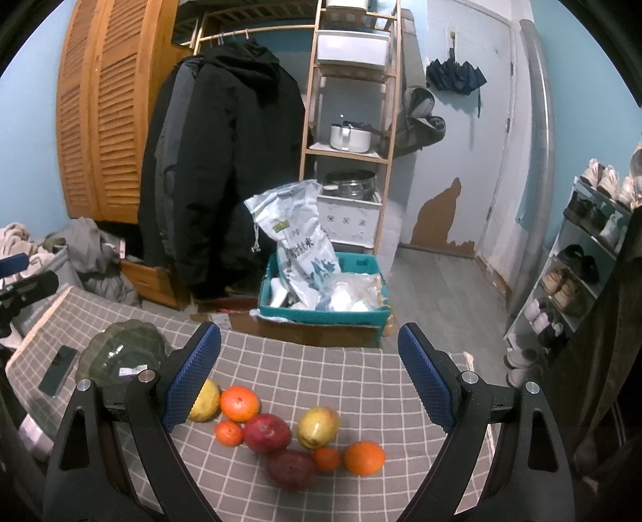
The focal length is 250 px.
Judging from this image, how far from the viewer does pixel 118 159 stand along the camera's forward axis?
666mm

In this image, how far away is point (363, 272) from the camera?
2.765 ft

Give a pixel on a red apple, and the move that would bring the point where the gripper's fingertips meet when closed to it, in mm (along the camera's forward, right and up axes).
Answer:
(267, 433), offset (162, -63, -214)

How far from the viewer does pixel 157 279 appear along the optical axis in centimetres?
92.0

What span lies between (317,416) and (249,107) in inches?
29.65

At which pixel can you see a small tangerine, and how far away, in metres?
[229, 433], 0.293 metres

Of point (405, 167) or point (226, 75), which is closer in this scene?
point (226, 75)

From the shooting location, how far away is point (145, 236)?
712 millimetres

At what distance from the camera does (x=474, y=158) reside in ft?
4.27

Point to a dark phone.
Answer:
(58, 370)

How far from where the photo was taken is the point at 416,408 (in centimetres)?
37.8

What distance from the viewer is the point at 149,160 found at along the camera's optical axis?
0.61 m

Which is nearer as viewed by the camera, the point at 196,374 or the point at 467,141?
the point at 196,374

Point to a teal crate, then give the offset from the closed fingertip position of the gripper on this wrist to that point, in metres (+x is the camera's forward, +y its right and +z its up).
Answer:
(321, 313), offset (0.489, 0.027, -0.100)

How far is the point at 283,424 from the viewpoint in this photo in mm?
313

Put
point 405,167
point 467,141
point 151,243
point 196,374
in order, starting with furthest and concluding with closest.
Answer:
point 467,141, point 405,167, point 151,243, point 196,374

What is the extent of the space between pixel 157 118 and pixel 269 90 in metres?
0.39

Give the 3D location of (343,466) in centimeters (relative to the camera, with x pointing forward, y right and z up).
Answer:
(28.9, 5.2, -32.8)

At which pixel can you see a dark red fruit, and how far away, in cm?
(291, 468), 24.6 cm

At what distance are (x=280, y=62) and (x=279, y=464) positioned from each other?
4.252 feet

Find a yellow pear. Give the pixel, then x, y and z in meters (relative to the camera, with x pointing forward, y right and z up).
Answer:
(205,404), at (0.313, -0.164, -0.224)

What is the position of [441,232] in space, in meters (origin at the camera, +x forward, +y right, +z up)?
(1.627, 0.958, 0.198)

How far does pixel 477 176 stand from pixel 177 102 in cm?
175.5
